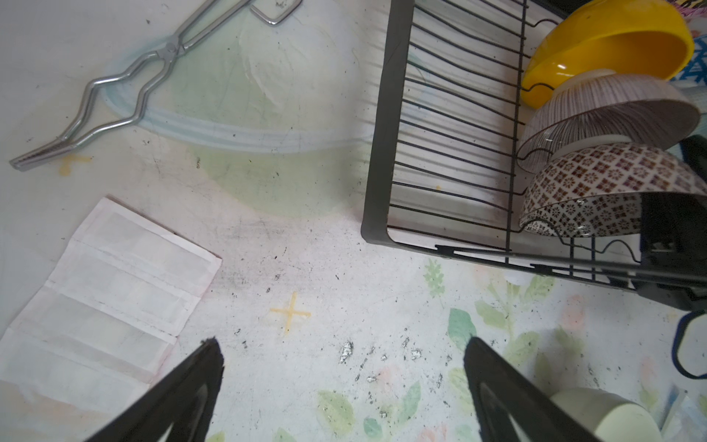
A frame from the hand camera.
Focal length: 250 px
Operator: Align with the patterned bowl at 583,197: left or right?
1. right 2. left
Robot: 1. right
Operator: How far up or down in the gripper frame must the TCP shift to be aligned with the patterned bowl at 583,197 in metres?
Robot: 0.011 m up
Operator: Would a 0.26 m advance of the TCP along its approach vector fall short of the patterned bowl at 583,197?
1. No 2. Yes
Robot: 1. No
